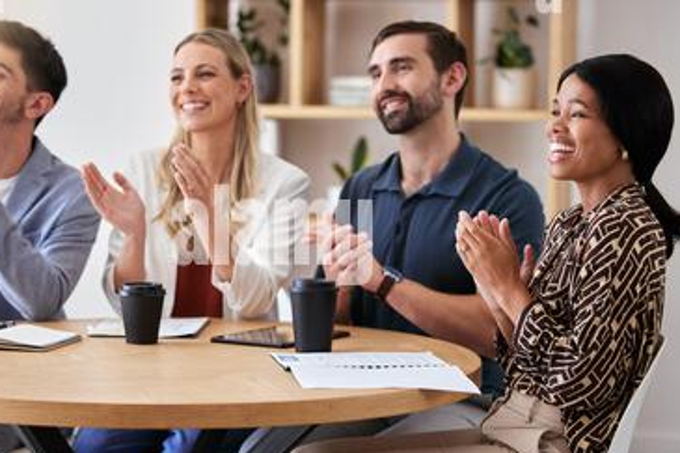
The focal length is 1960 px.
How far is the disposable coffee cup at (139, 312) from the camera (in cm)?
354.4
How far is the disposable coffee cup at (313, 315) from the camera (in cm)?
344.4
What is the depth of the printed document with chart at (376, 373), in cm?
327.6
